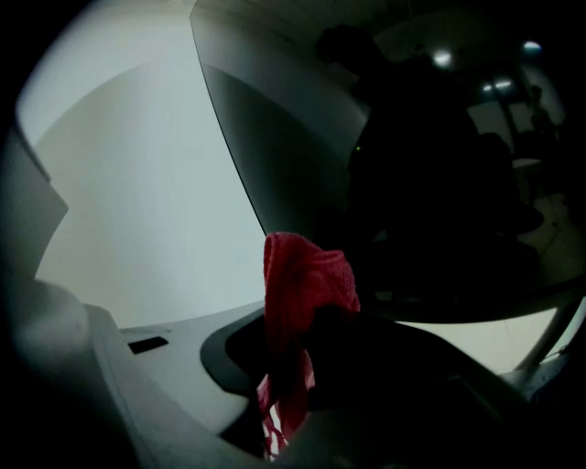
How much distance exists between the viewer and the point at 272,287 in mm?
87

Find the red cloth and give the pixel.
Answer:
(298, 302)
